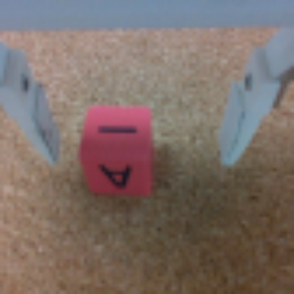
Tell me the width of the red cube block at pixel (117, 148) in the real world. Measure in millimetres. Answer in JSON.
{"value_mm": 34}
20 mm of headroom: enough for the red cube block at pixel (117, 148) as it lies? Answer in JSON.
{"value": false}
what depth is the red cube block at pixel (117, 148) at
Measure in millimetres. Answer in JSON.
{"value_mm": 181}
